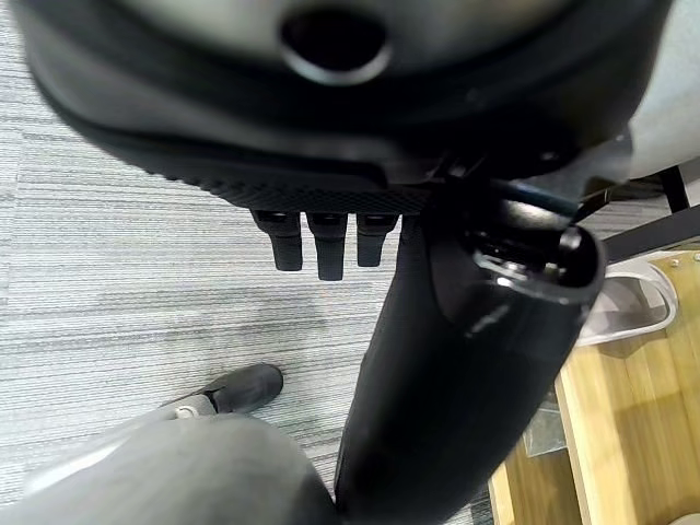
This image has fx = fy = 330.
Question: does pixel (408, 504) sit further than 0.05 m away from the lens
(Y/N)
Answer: Y

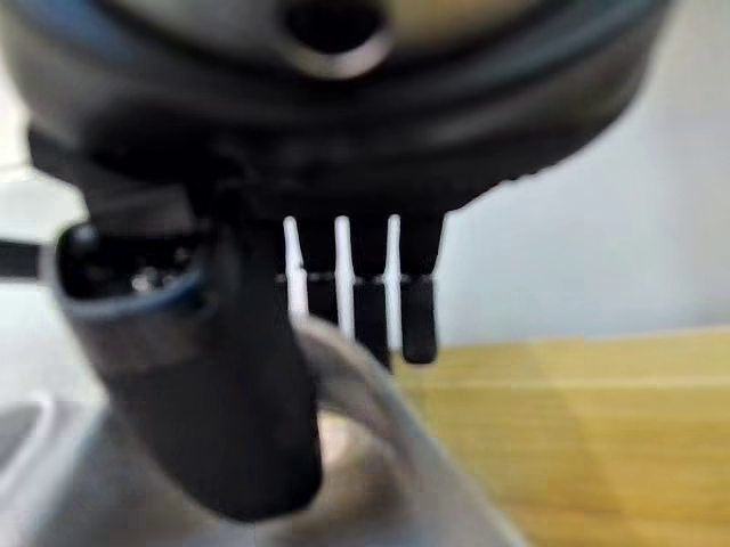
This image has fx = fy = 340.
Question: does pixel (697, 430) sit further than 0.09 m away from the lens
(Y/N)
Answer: Y

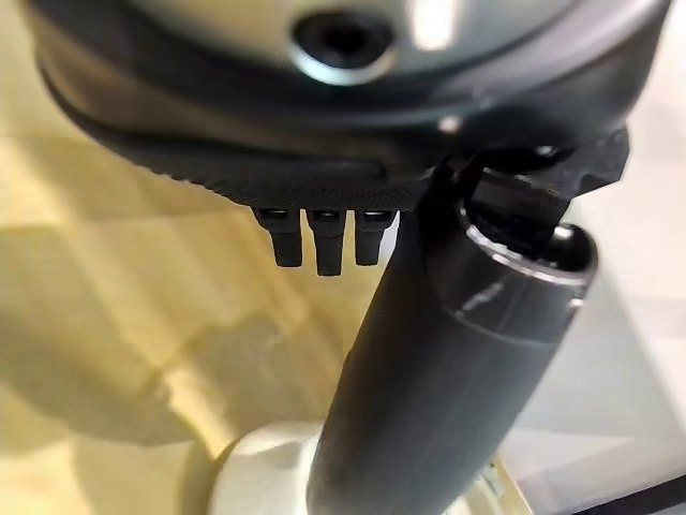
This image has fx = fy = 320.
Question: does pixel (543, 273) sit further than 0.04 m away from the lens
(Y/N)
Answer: Y

